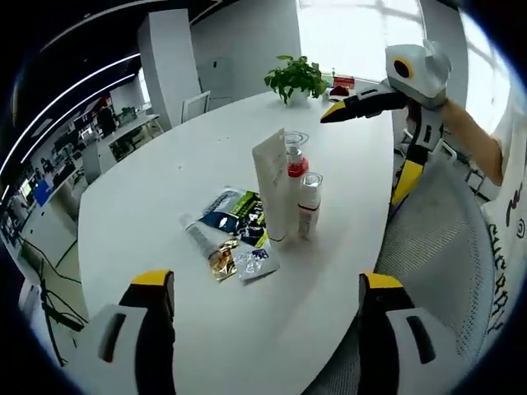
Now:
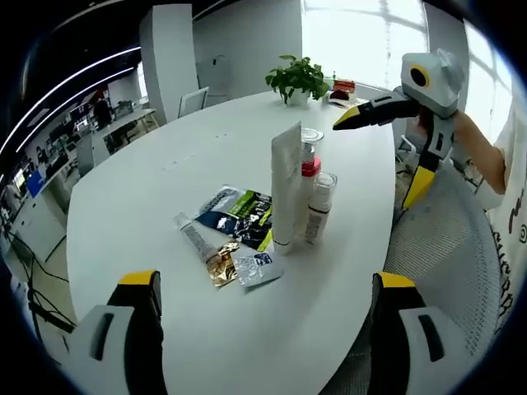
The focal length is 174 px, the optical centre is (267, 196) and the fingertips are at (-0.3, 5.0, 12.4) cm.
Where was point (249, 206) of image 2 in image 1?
[248, 206]
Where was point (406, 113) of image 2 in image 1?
[393, 105]
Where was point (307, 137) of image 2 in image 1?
[291, 141]
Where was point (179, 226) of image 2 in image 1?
[184, 227]
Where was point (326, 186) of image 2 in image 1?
[311, 185]
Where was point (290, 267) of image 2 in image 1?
[285, 260]
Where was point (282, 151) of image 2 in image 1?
[265, 157]
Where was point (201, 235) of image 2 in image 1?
[204, 234]
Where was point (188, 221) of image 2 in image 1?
[192, 222]
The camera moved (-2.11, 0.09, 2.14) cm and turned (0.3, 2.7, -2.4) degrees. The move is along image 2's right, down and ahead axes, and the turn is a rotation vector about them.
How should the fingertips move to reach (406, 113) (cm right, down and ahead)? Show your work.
Same point in image 1: (393, 105)
Lens distortion: too large to triangulate
Estimated depth ~ 15.8 cm
Right of the camera ~ 18.8 cm
Down from the camera ~ -11.4 cm
From the fingertips = (right, down, depth) - fingertips = (18.8, -11.4, 15.8) - (-0.3, 5.0, 12.4) = (19.1, -16.4, 3.4) cm
If I closed now, would that point be between the fingertips? no
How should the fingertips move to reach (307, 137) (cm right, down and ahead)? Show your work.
Same point in image 1: (291, 141)
Lens distortion: small
Corrected for the turn = (291, 141) rotated by (-0.3, -2.7, 2.4) degrees = (285, 143)
Parallax in x = 285 - 307 = -22 px
Pixels from centre = 285 - 267 = 18 px
Depth = (focal length * move right - pixels from centre * move ahead) / parallax = (174 * (-2.11) - 18 * 2.14) / (-22) = (-367.14 - 38.52) / (-22) = -405.66 / (-22) = 18.4 cm
Right of the camera ~ 4.5 cm
Down from the camera ~ -6.8 cm
From the fingertips = (right, down, depth) - fingertips = (4.5, -6.8, 18.4) - (-0.3, 5.0, 12.4) = (4.8, -11.8, 6.0) cm
If I closed now, would that point be between the fingertips? no
